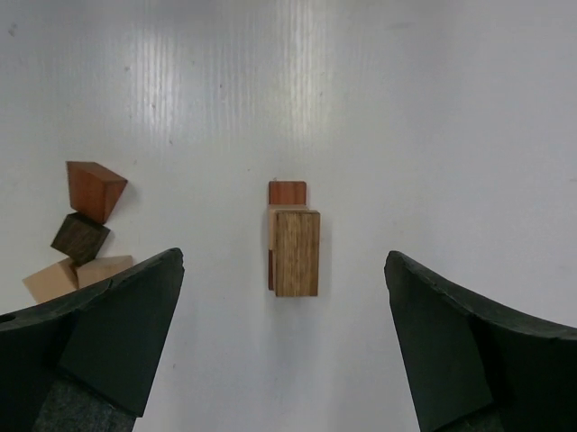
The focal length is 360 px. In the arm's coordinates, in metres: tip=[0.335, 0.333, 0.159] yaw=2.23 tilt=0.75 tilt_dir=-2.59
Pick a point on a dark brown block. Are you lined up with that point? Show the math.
Dark brown block: pixel (81, 238)
Where the gripper would land, going straight down: (275, 224)
Offset right in the image ≈ -0.148 m
Offset up in the image ≈ -0.015 m
Image right, in the arm's axes = (cos(yaw), sin(yaw)) = (cos(2.23), sin(2.23)) = (-0.612, 0.790)
Image up, in the arm's axes = (-sin(yaw), cos(yaw)) = (-0.790, -0.612)
Move = offset right × image right + offset up × image up = -0.148 × (-0.612, 0.790) + (-0.015) × (-0.790, -0.612) = (0.102, -0.108) m
New position = tip + move = (0.335, 0.333) + (0.102, -0.108) = (0.437, 0.225) m
Length of the move = √(0.102² + (-0.108)²) = 0.149 m
Lined up (within 0.02 m)? 0.149 ≥ 0.02, so no
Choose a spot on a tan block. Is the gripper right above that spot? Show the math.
Tan block: pixel (57, 281)
Where the gripper would land, going straight down: (275, 224)
Offset right in the image ≈ -0.160 m
Offset up in the image ≈ -0.045 m
Image right, in the arm's axes = (cos(yaw), sin(yaw)) = (cos(2.23), sin(2.23)) = (-0.612, 0.790)
Image up, in the arm's axes = (-sin(yaw), cos(yaw)) = (-0.790, -0.612)
Move = offset right × image right + offset up × image up = -0.160 × (-0.612, 0.790) + (-0.045) × (-0.790, -0.612) = (0.133, -0.099) m
New position = tip + move = (0.335, 0.333) + (0.133, -0.099) = (0.468, 0.234) m
Length of the move = √(0.133² + (-0.099)²) = 0.166 m
Lined up (within 0.02 m)? 0.166 ≥ 0.02, so no
